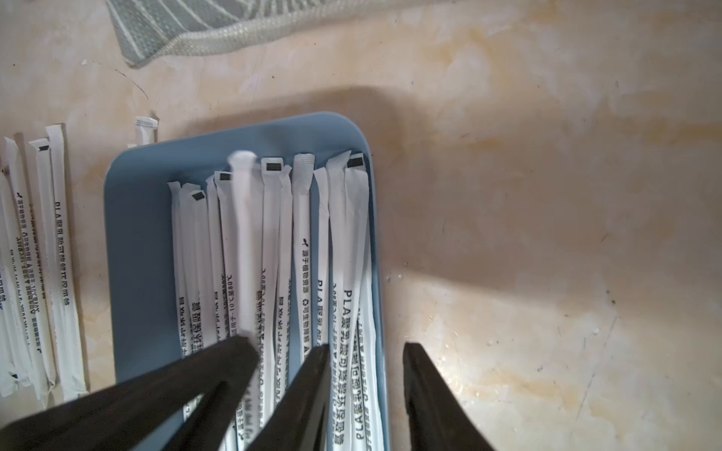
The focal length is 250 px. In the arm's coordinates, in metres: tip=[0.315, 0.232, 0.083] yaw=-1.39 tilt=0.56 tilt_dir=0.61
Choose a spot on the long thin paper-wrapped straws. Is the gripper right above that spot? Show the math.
Long thin paper-wrapped straws: at (303, 235)
Spot straight below the gripper: (392, 311)
Error right in the picture ~ -0.059 m
Error up in the picture ~ 0.045 m
Picture right, in the arm's axes = (cos(yaw), sin(yaw)) = (cos(-1.39), sin(-1.39)) = (0.180, -0.984)
Picture up, in the arm's axes = (-sin(yaw), cos(yaw)) = (0.984, 0.180)
Move = error right * picture right + error up * picture up = -0.059 * (0.180, -0.984) + 0.045 * (0.984, 0.180) = (0.034, 0.066) m
Goal = tip + move = (0.315, 0.232) + (0.034, 0.066) = (0.349, 0.298) m
Length of the move = sqrt(0.034**2 + 0.066**2) = 0.074 m
Lined up (within 0.02 m)? 0.074 >= 0.02, so no
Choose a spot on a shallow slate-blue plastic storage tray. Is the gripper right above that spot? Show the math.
Shallow slate-blue plastic storage tray: at (137, 241)
Spot straight below the gripper: (392, 311)
Error right in the picture ~ -0.186 m
Error up in the picture ~ 0.040 m
Picture right, in the arm's axes = (cos(yaw), sin(yaw)) = (cos(-1.39), sin(-1.39)) = (0.180, -0.984)
Picture up, in the arm's axes = (-sin(yaw), cos(yaw)) = (0.984, 0.180)
Move = error right * picture right + error up * picture up = -0.186 * (0.180, -0.984) + 0.040 * (0.984, 0.180) = (0.006, 0.190) m
Goal = tip + move = (0.315, 0.232) + (0.006, 0.190) = (0.321, 0.422) m
Length of the move = sqrt(0.006**2 + 0.190**2) = 0.190 m
Lined up (within 0.02 m)? 0.190 >= 0.02, so no
